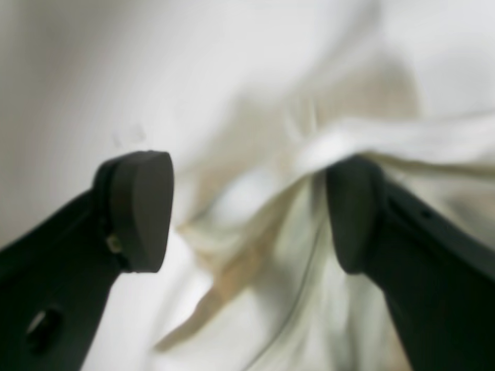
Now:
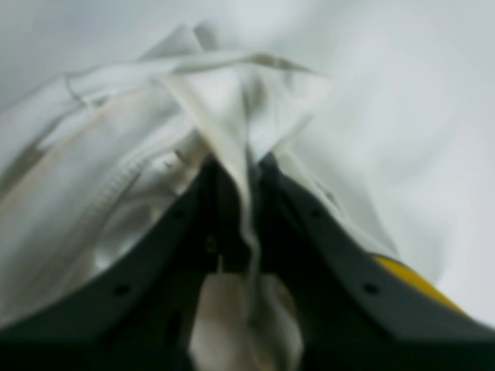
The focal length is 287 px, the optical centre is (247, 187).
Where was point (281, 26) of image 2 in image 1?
[474, 73]
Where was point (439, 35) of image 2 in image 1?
out of view
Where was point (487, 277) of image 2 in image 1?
out of view
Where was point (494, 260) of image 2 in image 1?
out of view
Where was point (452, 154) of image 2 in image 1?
out of view
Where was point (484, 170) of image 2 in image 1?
out of view
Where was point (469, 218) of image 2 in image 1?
out of view
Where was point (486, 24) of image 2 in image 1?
out of view
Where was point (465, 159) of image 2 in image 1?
out of view
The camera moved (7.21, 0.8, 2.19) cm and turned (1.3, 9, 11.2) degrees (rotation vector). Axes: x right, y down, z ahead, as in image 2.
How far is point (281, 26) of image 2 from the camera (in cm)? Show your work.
Same point in image 1: (474, 73)
Lens distortion: small
With the camera's turn undone = (474, 73) rotated by (-1.3, -9, -11.2) degrees = (385, 57)
Disparity in x = 385 − 281 = 104 px
Pixels from centre = 385 − 247 = 138 px
Depth = (focal length × move right − pixels from centre × move ahead) ÷ disparity = (287 × 7.21 − 138 × 2.19) ÷ 104 = (2069.27 − 302.22) ÷ 104 = 1767.05 ÷ 104 = 17.0 cm
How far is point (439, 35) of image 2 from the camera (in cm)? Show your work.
Same point in image 1: out of view, so can't triangulate
Depth by eye ≈ 17.1 cm
